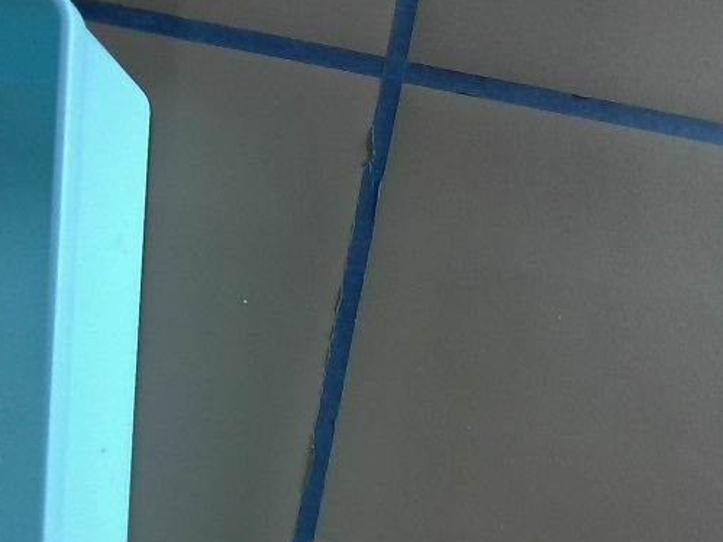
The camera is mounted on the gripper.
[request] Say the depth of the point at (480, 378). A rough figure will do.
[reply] 13 inches
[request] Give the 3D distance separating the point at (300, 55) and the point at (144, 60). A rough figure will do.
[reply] 3 inches
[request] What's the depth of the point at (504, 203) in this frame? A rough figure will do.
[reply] 13 inches
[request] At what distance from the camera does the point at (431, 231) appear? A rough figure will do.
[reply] 13 inches
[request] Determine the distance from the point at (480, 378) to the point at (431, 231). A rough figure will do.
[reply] 3 inches
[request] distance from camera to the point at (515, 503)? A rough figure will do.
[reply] 13 inches
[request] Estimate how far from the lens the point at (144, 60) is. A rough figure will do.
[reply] 13 inches
